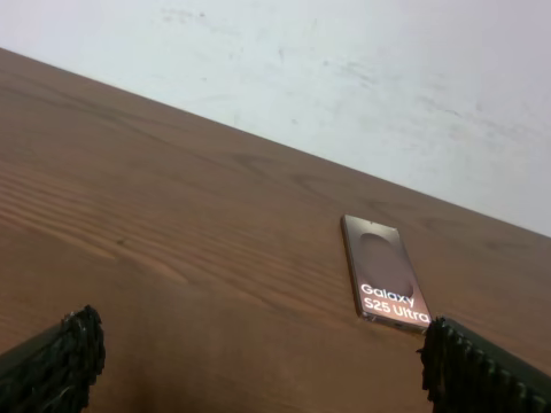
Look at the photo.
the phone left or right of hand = Right.
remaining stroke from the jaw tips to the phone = 22.4 cm.
